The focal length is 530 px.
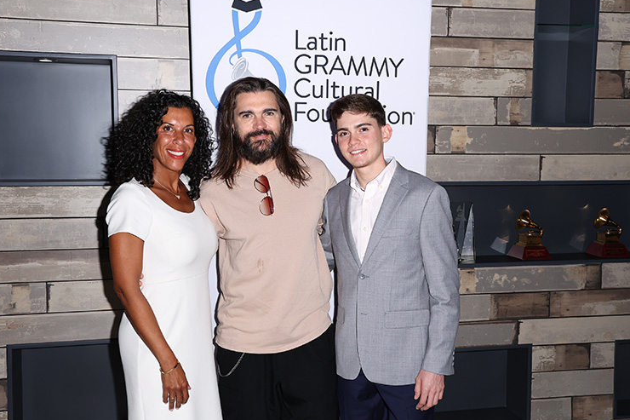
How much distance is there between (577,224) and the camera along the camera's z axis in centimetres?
305

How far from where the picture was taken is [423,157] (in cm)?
248

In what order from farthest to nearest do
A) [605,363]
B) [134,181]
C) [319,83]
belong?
1. [605,363]
2. [319,83]
3. [134,181]

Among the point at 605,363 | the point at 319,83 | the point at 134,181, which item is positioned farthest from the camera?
the point at 605,363

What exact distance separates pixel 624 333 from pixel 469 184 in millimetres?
1197

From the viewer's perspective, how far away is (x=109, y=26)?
2396 millimetres

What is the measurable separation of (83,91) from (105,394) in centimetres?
156

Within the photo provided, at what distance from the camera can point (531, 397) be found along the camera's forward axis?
281 cm

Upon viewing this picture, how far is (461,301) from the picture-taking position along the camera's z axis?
2704mm

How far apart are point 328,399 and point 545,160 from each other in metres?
1.69

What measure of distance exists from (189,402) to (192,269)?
1.48 feet

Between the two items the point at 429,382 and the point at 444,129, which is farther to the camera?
the point at 444,129

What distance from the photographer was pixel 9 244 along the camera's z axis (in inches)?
93.6

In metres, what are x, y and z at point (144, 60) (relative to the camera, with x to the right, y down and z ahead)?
(-0.78, -0.68, 2.43)

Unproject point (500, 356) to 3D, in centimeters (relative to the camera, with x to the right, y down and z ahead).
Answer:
(110, 87, 313)

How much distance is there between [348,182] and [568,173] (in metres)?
1.42

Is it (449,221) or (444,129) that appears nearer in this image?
(449,221)

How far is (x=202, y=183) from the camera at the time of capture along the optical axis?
2.07 meters

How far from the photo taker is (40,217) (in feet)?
7.84

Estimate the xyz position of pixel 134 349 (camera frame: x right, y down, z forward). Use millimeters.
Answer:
(-591, 458, 1730)

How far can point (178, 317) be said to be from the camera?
1789 millimetres

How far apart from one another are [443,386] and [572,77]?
2.00 metres
